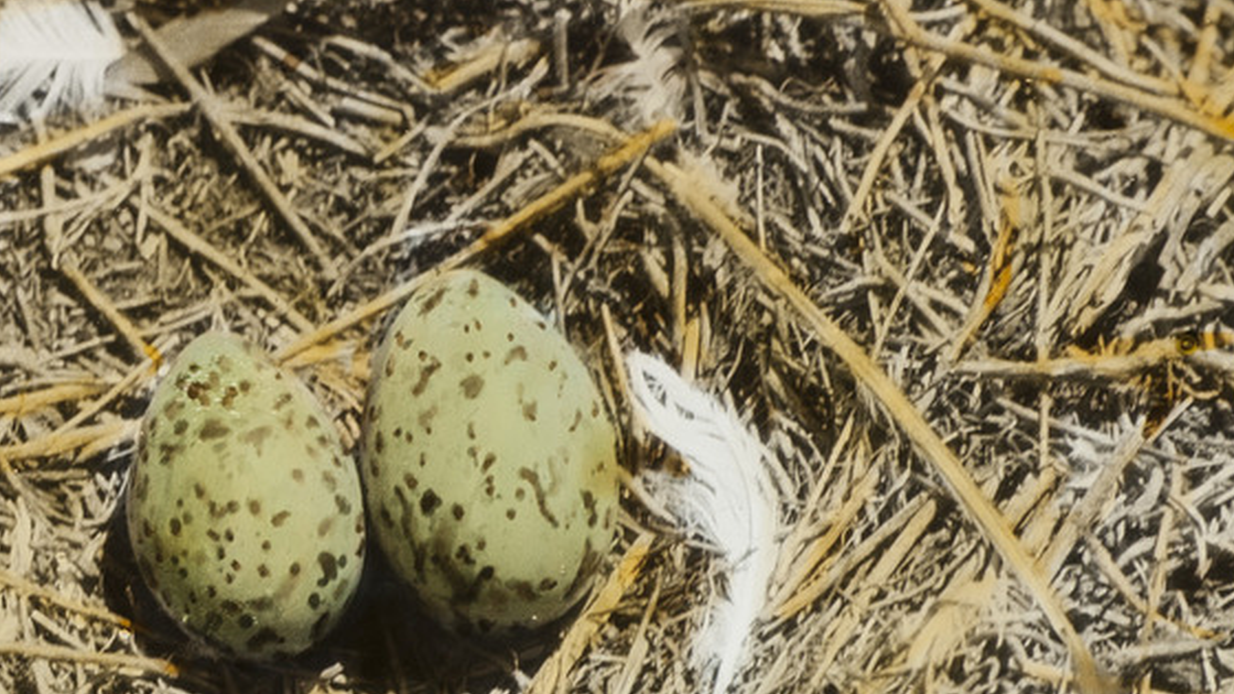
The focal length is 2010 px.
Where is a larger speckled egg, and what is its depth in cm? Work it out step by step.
Location: (485, 457)
Edge pixels: (450, 276), (516, 624)
Apparent size = √((516 - 450)² + (624 - 276)²) = 354 px
Actual size ≈ 6.8 cm
Distance from the camera = focal length · actual size / apparent size = 2010 · 6.8 / 354 = 38.6 cm
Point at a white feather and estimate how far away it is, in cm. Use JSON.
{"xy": [715, 505], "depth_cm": 40.8}
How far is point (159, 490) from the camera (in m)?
0.39
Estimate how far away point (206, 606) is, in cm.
38.5
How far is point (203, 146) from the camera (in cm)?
42.5
